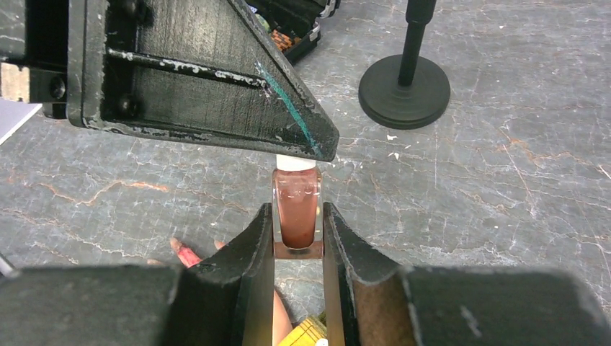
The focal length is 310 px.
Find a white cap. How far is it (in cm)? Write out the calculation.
Pixel: (289, 163)
Endpoints: (276, 161), (313, 167)
Apparent size = sqrt((313 - 276)^2 + (167 - 161)^2) = 37 px
Physical size ≈ 1.6 cm
Depth = focal length * physical size / apparent size = 310 * 1.6 / 37 = 13.4 cm
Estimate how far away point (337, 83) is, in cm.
41.7
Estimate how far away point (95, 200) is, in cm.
39.0
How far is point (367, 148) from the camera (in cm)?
36.6
